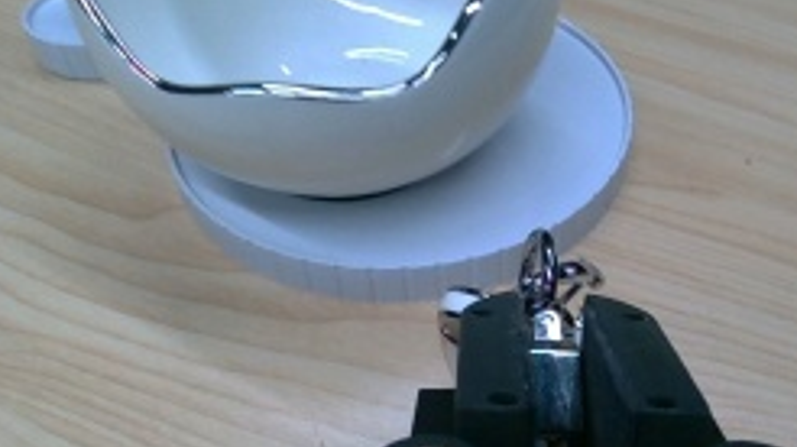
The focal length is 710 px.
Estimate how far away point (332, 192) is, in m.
0.202
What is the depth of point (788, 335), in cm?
21.5
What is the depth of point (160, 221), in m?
0.238
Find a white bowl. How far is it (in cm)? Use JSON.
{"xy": [322, 63], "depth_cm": 24.1}
